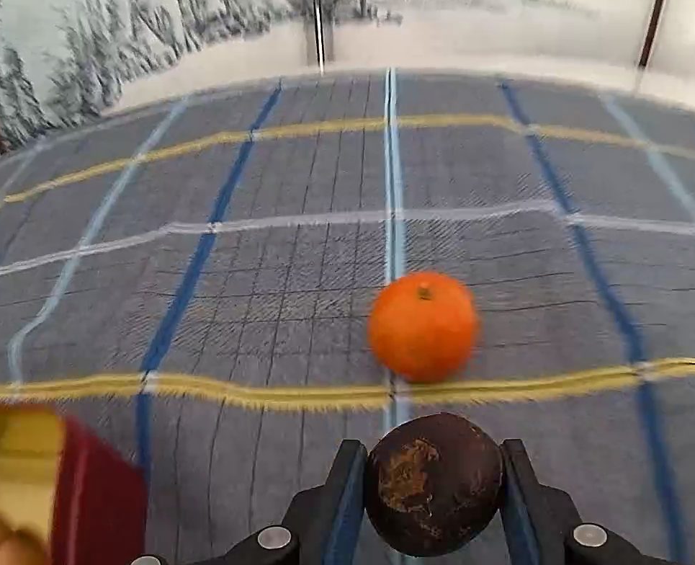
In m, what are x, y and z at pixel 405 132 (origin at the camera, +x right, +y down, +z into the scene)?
(0.038, -0.109, 0.306)

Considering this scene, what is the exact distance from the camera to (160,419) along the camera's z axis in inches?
6.55

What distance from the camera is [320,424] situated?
0.160 m

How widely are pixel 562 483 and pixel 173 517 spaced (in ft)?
0.470

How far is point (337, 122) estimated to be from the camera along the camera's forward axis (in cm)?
32.6

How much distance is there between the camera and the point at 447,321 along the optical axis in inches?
5.94

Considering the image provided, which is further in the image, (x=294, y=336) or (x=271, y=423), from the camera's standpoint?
(x=294, y=336)

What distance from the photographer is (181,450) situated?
0.157m

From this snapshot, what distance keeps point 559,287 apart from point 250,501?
0.534 feet

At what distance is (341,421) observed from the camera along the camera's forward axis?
6.28 inches

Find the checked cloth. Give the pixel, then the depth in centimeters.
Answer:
[305, 282], 21.1 centimeters

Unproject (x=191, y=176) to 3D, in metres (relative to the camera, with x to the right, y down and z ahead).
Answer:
(-0.112, -0.076, 0.296)

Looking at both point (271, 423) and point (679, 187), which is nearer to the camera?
point (271, 423)

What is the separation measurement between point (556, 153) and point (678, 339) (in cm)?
16.4

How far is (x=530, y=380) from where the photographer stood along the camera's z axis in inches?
6.31

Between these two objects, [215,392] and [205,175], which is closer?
[215,392]

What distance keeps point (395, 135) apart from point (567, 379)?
0.211 m

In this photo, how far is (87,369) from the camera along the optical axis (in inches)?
7.44
